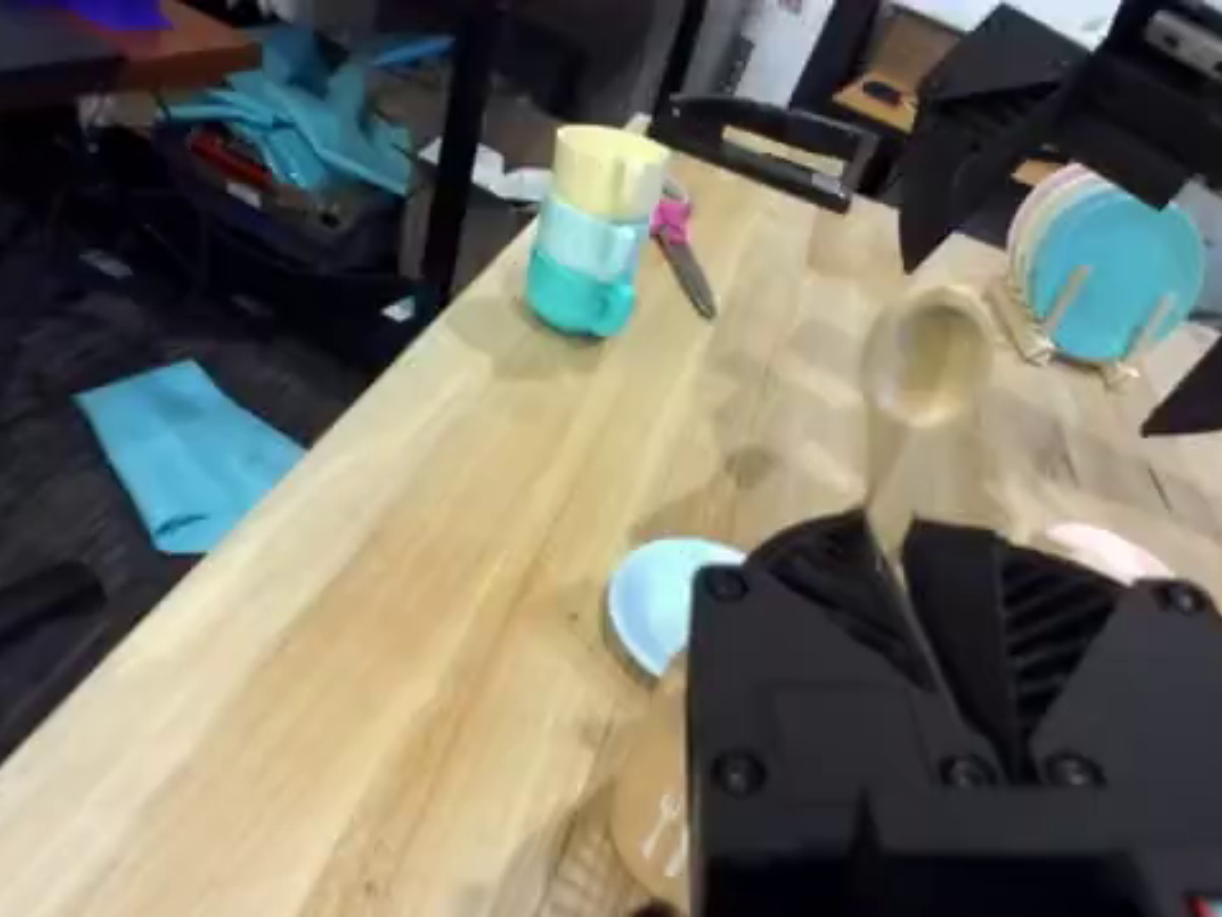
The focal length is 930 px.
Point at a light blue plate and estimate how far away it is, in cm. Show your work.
Pixel: (1141, 245)
Edges: (1084, 202), (1140, 327)
Size in the image = sqrt((1140 - 1084)^2 + (327 - 202)^2) = 137 px
Actual size: about 9.9 cm
Distance from the camera = focal length * actual size / size in the image = 930 * 9.9 / 137 = 67.2 cm
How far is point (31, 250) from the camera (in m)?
1.82
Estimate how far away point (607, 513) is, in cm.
39.0
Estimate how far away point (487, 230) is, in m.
1.78
